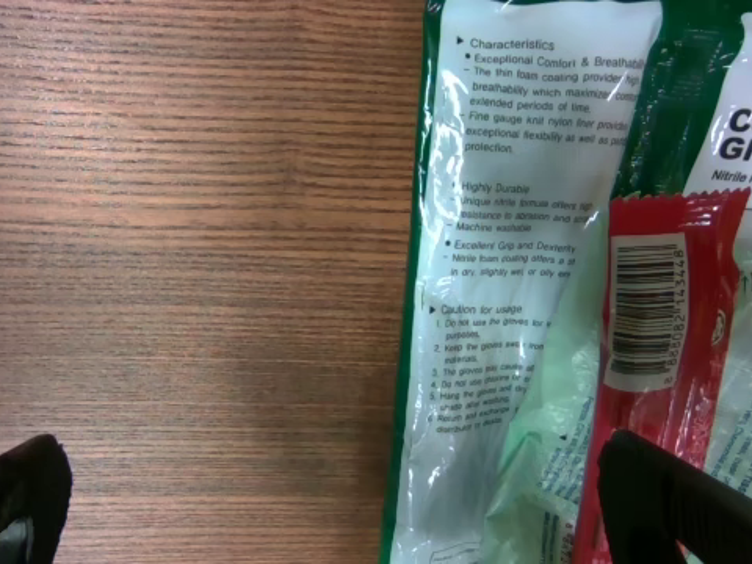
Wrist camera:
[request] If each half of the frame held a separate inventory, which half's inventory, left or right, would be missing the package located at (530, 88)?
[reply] left
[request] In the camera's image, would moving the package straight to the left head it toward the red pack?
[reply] no
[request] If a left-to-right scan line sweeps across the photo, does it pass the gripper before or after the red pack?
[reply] before
